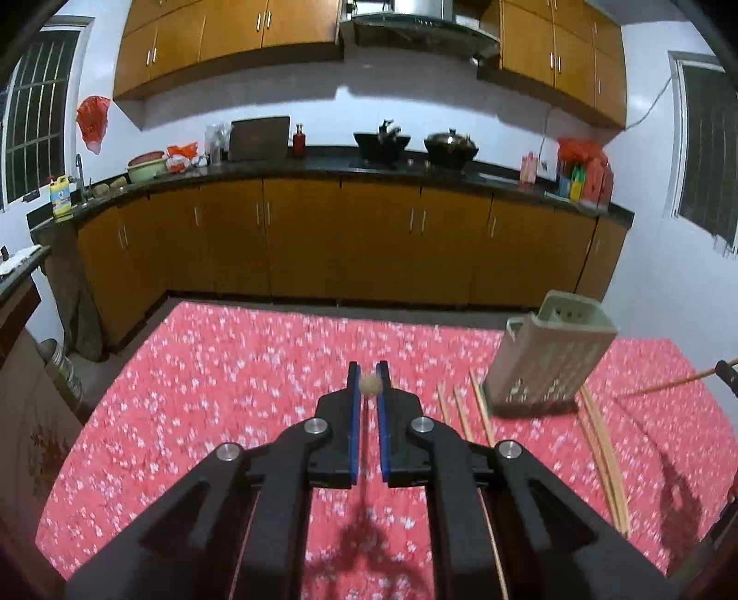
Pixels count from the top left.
**Give me the depth of the spot at x=175, y=232. [feet]**
4.3 feet.

**Work out how far the spot at x=457, y=111 is from the camera's viewpoint. [feet]**
4.9 feet.

**Which sits further from the lens, the spot at x=483, y=402 or the spot at x=332, y=280?**
The spot at x=332, y=280.

